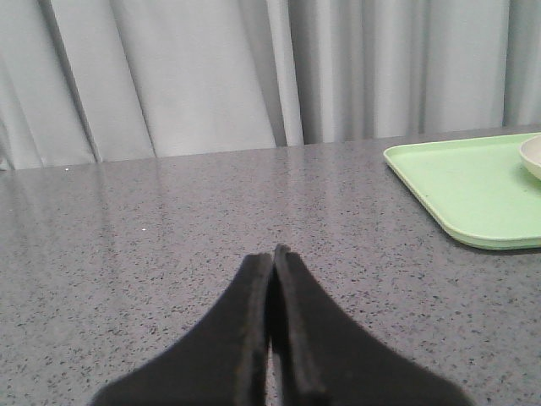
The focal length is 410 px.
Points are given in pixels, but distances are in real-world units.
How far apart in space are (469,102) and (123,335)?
0.58 meters

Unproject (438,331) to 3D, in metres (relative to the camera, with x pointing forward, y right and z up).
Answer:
(0.232, 0.093, -0.082)

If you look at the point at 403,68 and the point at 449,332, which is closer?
the point at 449,332

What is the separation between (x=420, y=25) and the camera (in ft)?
1.98

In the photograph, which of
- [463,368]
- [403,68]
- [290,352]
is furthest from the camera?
[403,68]

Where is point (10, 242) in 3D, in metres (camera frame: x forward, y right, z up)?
(0.411, -0.256, -0.057)

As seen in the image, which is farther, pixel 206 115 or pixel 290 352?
pixel 206 115

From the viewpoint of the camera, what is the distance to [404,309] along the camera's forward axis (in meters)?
0.25

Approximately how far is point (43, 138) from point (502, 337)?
2.144ft

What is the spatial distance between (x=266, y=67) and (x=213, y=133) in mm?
129

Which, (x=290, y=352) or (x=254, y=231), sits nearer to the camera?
(x=290, y=352)

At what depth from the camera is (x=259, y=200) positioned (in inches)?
17.62

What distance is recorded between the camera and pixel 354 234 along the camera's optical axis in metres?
0.35

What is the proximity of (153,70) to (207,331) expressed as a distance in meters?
0.60

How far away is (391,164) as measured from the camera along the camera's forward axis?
480 mm

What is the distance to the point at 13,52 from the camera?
0.59m

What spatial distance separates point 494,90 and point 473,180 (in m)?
0.26

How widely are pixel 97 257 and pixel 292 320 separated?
32.4 centimetres

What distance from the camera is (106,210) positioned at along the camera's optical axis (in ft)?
1.53

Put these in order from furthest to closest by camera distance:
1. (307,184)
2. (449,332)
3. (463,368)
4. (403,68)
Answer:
(403,68), (307,184), (449,332), (463,368)

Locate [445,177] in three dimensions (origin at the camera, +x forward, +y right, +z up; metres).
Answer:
(0.452, 0.189, 0.008)

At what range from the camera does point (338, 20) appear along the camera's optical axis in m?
0.59

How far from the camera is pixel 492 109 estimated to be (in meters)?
0.63
